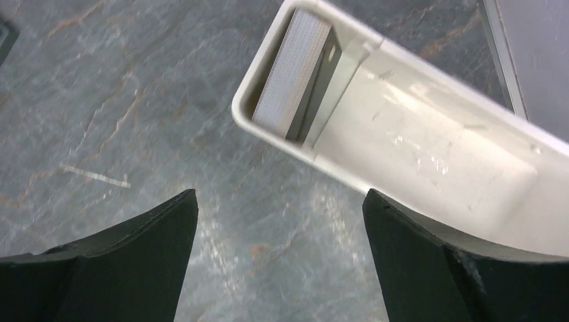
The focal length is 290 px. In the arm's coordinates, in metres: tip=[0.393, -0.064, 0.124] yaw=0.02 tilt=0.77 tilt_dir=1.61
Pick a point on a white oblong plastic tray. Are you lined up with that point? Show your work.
White oblong plastic tray: at (436, 134)
Going straight down, the gripper lands at: (283, 165)
Offset right in the image ~ 0.135 m
Offset up in the image ~ 0.029 m
Image right, in the arm's axes = (cos(yaw), sin(yaw)) = (cos(0.02), sin(0.02)) = (1.000, 0.020)
Image up, in the arm's axes = (-sin(yaw), cos(yaw)) = (-0.020, 1.000)
Move = offset right * image right + offset up * image up = 0.135 * (1.000, 0.020) + 0.029 * (-0.020, 1.000) = (0.134, 0.032) m
New position = tip + move = (0.393, -0.064) + (0.134, 0.032) = (0.527, -0.032) m
Length of the move = sqrt(0.134**2 + 0.032**2) = 0.138 m
Lined up (within 0.02 m)? 0.138 >= 0.02, so no
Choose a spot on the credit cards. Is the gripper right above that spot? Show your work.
Credit cards: at (293, 70)
Going straight down, the gripper lands at: (283, 165)
Offset right in the image ~ 0.007 m
Offset up in the image ~ 0.073 m
Image right, in the arm's axes = (cos(yaw), sin(yaw)) = (cos(0.02), sin(0.02)) = (1.000, 0.020)
Image up, in the arm's axes = (-sin(yaw), cos(yaw)) = (-0.020, 1.000)
Move = offset right * image right + offset up * image up = 0.007 * (1.000, 0.020) + 0.073 * (-0.020, 1.000) = (0.006, 0.073) m
New position = tip + move = (0.393, -0.064) + (0.006, 0.073) = (0.399, 0.009) m
Length of the move = sqrt(0.006**2 + 0.073**2) = 0.073 m
Lined up (within 0.02 m)? 0.073 >= 0.02, so no
